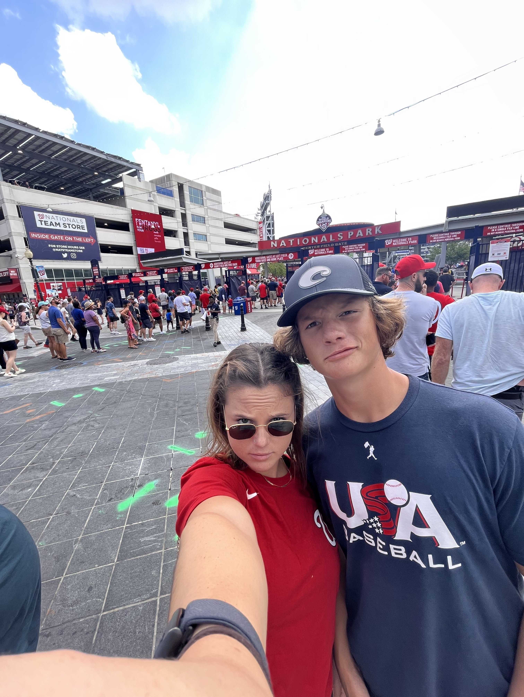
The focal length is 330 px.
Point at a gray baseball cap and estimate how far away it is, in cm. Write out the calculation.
Position in the image: (323, 283)
Edges: (283, 300), (362, 268)
Size in pixels = √((362 − 283)² + (300 − 268)²) = 85 px
Real size ≈ 17.4 cm
Distance from the camera = focal length × real size ÷ size in pixels = 330 × 17.4 ÷ 85 = 67.6 cm
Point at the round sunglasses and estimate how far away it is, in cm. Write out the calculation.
Position in the image: (252, 428)
Edges: (226, 430), (294, 427)
Size in pixels = √((294 − 226)² + (430 − 427)²) = 68 px
Real size ≈ 14.8 cm
Distance from the camera = focal length × real size ÷ size in pixels = 330 × 14.8 ÷ 68 = 71.8 cm
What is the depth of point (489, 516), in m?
0.570
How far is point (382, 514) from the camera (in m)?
0.614
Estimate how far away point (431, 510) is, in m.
0.576
